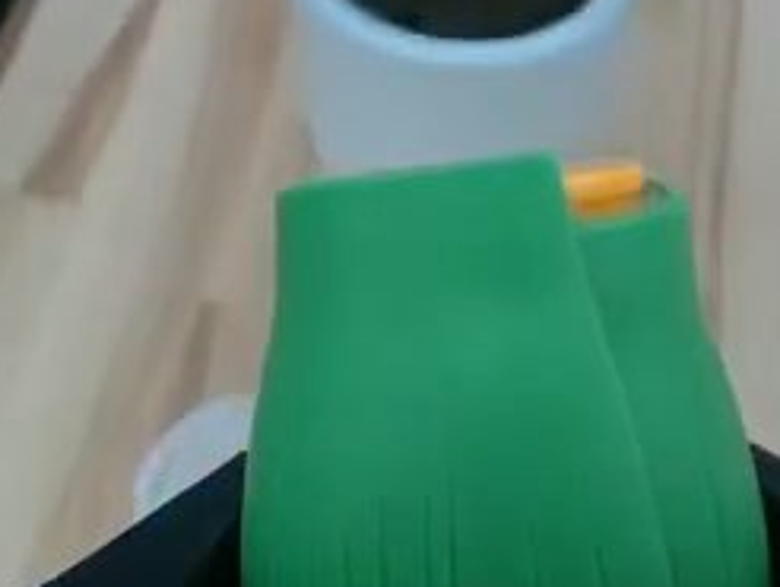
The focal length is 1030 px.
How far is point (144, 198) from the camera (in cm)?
31.4
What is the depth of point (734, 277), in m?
0.306
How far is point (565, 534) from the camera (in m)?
0.074
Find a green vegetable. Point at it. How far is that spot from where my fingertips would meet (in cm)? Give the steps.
Where the fingertips would meet: at (492, 495), depth ≈ 11.0 cm
Green vegetable: at (502, 525), depth ≈ 7.4 cm
Forward = object depth - fingertip depth = 7.4 - 11.0 = -3.6 cm
Right of the fingertips ≈ -0.3 cm
Down from the fingertips ≈ -0.4 cm
Total distance = √(forward² + right² + down²) = √((-3.6)² + (-0.3)² + (-0.4)²) = 3.6 cm
